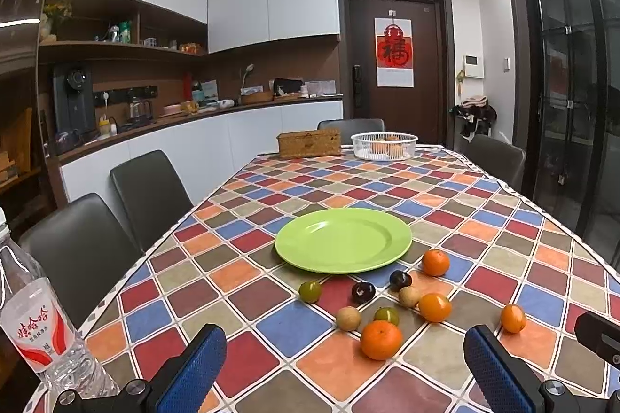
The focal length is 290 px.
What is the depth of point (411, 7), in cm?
190.7
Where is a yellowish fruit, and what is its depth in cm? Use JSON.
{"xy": [349, 318], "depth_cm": 30.0}
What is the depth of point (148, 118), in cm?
135.2
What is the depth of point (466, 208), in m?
0.60
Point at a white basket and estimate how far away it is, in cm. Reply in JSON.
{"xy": [370, 146], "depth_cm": 99.6}
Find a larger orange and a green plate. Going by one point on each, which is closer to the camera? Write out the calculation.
Larger orange: at (380, 337), depth ≈ 26.1 cm
Green plate: at (347, 240), depth ≈ 48.3 cm
Compare the depths: 26.1 < 48.3
Closer: larger orange
